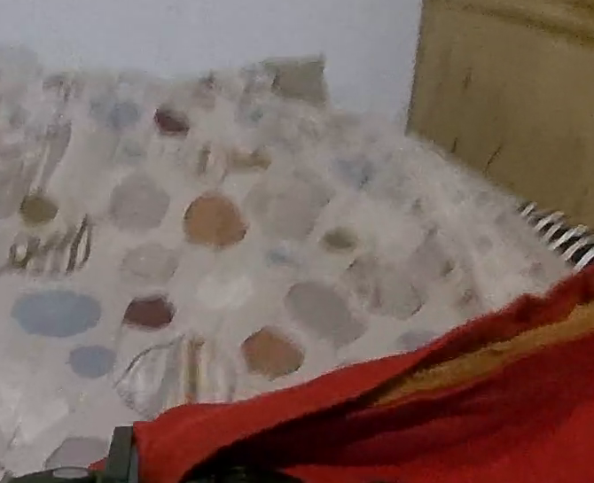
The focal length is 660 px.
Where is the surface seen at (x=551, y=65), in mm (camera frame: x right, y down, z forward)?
(531, -357, 1245)

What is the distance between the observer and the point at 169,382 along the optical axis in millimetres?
436

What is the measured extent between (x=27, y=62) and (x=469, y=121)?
3.352 feet

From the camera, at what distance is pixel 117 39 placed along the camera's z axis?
139.9 centimetres

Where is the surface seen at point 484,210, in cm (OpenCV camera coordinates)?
(23.4, -4.0, 79.4)

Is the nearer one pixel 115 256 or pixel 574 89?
pixel 115 256

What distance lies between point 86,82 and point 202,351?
41.0cm

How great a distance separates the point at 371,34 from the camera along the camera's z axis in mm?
1625

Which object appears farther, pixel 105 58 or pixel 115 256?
pixel 105 58

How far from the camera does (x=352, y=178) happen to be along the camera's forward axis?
2.495 feet

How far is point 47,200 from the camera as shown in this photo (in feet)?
1.90

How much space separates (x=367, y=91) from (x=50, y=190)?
122.6 centimetres

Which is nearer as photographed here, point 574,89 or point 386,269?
point 386,269

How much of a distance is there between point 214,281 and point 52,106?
0.932 feet

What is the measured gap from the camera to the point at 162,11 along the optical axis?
141.5 centimetres

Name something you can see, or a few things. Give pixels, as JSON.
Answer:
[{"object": "small red garment", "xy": [547, 450]}]

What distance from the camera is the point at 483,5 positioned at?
1.42m

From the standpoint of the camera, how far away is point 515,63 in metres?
1.35
